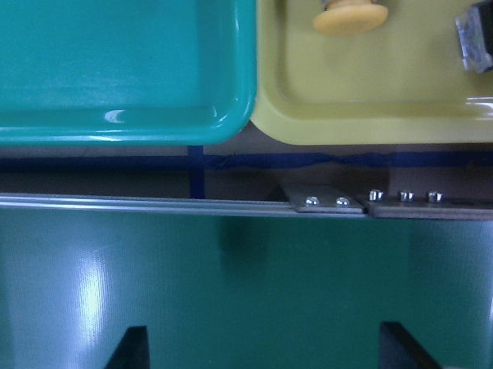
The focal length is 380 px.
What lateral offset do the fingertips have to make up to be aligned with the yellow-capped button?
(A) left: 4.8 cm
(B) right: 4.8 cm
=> (B)
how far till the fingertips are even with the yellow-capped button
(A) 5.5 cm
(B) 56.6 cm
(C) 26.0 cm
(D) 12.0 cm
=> (A)
